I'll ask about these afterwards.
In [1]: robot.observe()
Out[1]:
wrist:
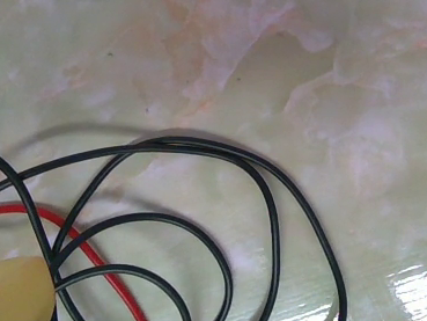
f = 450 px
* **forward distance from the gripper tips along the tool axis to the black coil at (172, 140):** 0.090 metres
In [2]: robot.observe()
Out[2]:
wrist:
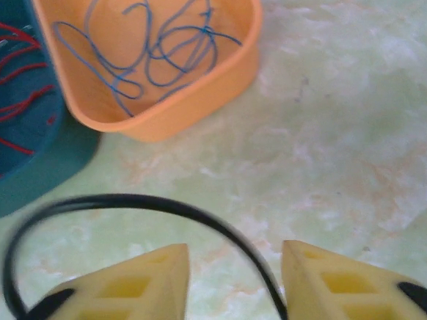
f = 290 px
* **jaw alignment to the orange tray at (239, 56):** right by 0.004 metres; up by 0.045 metres
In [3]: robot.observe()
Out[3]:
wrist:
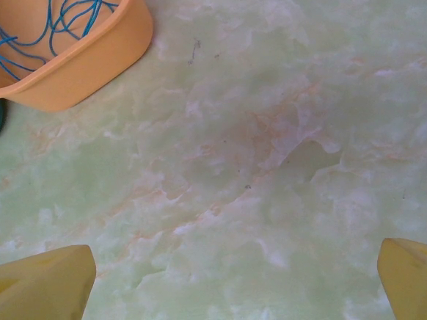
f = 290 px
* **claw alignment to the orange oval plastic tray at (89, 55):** left by 0.110 metres; up by 0.043 metres
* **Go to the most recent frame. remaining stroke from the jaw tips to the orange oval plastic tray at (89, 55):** 0.158 metres
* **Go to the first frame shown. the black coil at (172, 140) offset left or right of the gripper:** left by 0.040 metres
